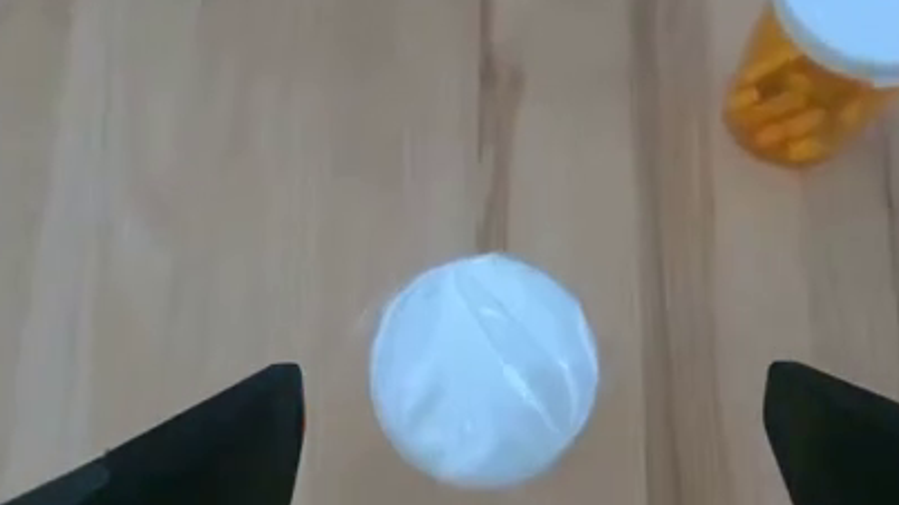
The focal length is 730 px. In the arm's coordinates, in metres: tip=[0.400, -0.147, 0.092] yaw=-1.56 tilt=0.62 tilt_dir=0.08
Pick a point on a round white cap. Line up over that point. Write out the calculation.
Round white cap: pixel (484, 345)
Where the gripper would land: (535, 414)
Error right in the image ≈ -0.010 m
Error up in the image ≈ 0.014 m
Image right, in the arm's axes = (cos(yaw), sin(yaw)) = (cos(-1.56), sin(-1.56)) = (0.011, -1.000)
Image up, in the arm's axes = (-sin(yaw), cos(yaw)) = (1.000, 0.011)
Move = error right * image right + error up * image up = -0.010 * (0.011, -1.000) + 0.014 * (1.000, 0.011) = (0.014, 0.010) m
Goal = tip + move = (0.400, -0.147) + (0.014, 0.010) = (0.414, -0.137) m
Distance to move = sqrt(0.014^2 + 0.010^2) = 0.017 m
Lined up to begin with (within 0.02 m)? 0.017 < 0.02, so yes
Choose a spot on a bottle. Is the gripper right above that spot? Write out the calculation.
Bottle: pixel (877, 12)
Where the gripper would land: (535, 414)
Error right in the image ≈ 0.074 m
Error up in the image ≈ 0.082 m
Image right, in the arm's axes = (cos(yaw), sin(yaw)) = (cos(-1.56), sin(-1.56)) = (0.011, -1.000)
Image up, in the arm's axes = (-sin(yaw), cos(yaw)) = (1.000, 0.011)
Move = error right * image right + error up * image up = 0.074 * (0.011, -1.000) + 0.082 * (1.000, 0.011) = (0.083, -0.073) m
Goal = tip + move = (0.400, -0.147) + (0.083, -0.073) = (0.483, -0.220) m
Distance to move = sqrt(0.083^2 + (-0.073)^2) = 0.111 m
Lined up (within 0.02 m)? 0.111 >= 0.02, so no
